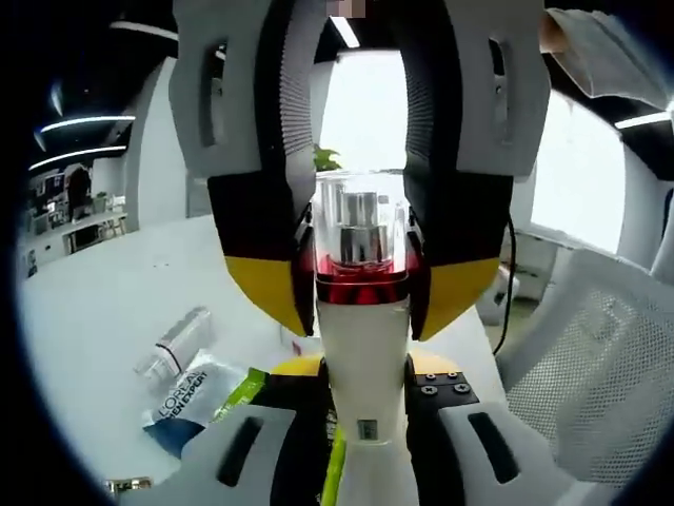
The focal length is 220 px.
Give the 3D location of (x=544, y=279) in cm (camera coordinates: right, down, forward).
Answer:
(191.4, 20.5, 171.3)

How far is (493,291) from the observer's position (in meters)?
1.252

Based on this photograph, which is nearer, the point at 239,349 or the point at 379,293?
the point at 379,293

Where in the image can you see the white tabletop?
(117, 316)

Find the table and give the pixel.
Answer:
(95, 316)

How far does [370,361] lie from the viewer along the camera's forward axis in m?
0.085

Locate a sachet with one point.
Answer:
(200, 392)

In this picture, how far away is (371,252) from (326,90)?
275.0 cm

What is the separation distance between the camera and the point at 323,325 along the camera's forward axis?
3.49 inches

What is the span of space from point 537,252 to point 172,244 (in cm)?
259.4

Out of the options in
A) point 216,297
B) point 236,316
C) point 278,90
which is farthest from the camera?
point 216,297

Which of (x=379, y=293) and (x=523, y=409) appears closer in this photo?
(x=379, y=293)

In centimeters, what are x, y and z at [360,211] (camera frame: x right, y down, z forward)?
(0.0, -1.7, 7.5)

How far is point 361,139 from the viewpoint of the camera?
6.915 ft

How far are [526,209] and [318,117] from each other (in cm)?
244.3

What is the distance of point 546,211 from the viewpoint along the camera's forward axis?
167.9 centimetres

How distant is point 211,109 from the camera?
0.033 metres

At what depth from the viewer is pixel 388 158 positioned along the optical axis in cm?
212.4

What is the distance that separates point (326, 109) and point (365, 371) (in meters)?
2.649

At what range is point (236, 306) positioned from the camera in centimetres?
26.5
